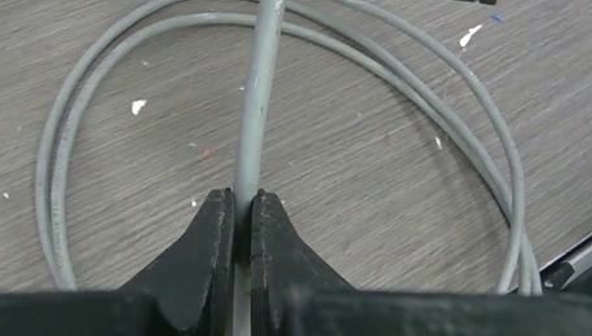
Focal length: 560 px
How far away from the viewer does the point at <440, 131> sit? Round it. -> 36 centimetres
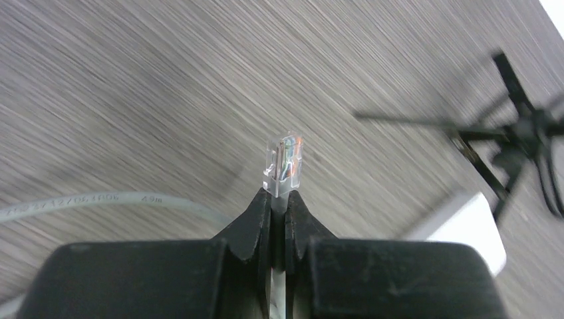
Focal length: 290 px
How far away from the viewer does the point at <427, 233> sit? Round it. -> 23 centimetres
